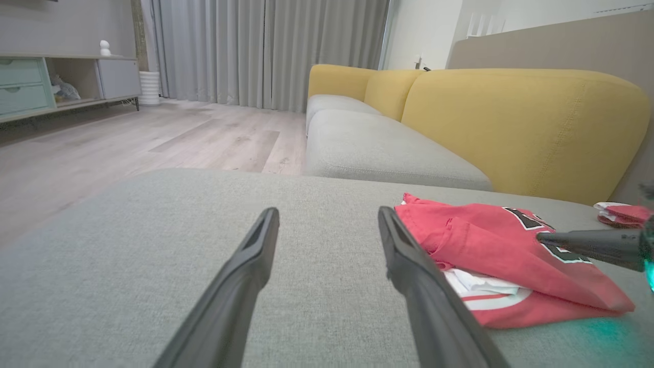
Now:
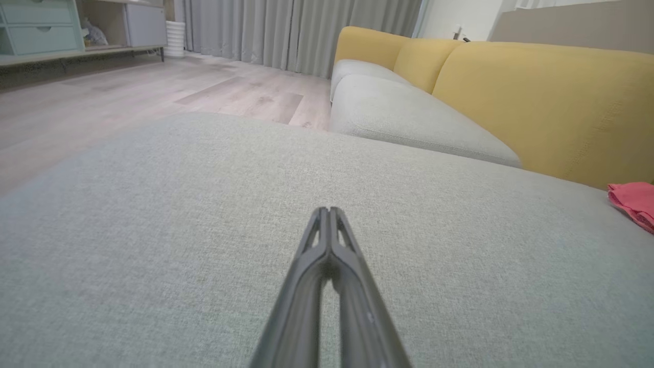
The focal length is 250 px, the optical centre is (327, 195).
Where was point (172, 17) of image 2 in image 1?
[146, 67]
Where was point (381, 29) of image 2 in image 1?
[349, 62]
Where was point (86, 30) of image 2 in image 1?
[57, 87]
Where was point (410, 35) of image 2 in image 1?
[376, 66]
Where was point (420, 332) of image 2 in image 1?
out of view
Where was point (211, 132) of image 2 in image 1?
[173, 193]
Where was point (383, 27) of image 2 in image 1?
[351, 60]
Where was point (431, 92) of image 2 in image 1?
[400, 119]
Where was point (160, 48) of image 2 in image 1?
[135, 97]
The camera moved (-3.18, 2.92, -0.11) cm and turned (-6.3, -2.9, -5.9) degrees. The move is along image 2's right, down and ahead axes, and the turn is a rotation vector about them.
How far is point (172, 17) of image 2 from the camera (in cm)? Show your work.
Match in image 1: (146, 67)
Lens distortion: too large to triangulate
Depth by eye ≈ 266.3 cm
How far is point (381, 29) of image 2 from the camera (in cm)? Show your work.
Match in image 1: (349, 62)
Lens distortion: small
Corrected for the turn = (349, 62) rotated by (6.3, 2.9, 5.9) degrees = (380, 27)
Shift in y = 27 - 29 = -2 px, too small to triangulate
Depth by eye ≈ 319.3 cm
